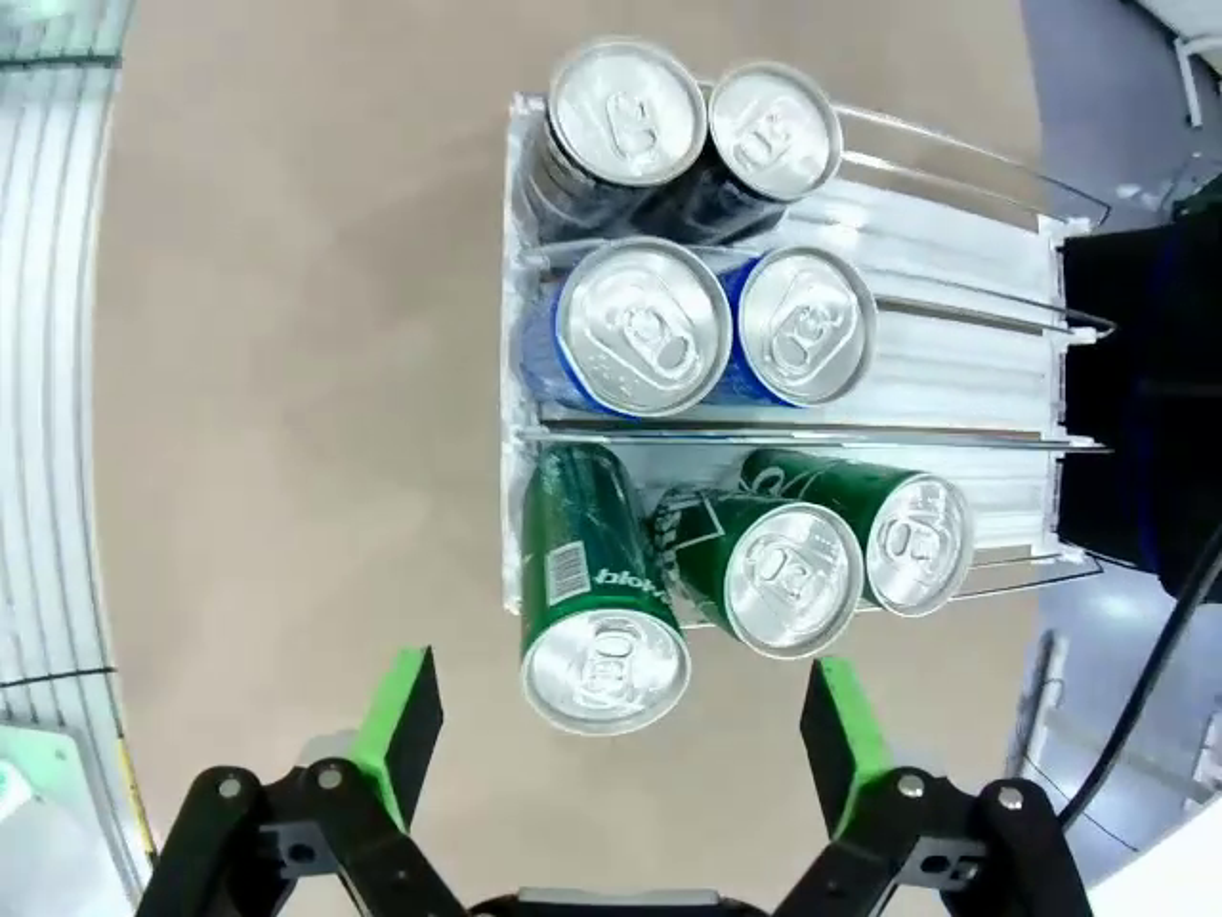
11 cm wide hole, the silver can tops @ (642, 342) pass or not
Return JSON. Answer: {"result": true}
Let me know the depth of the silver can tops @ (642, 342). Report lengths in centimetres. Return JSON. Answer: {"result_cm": 19.3}
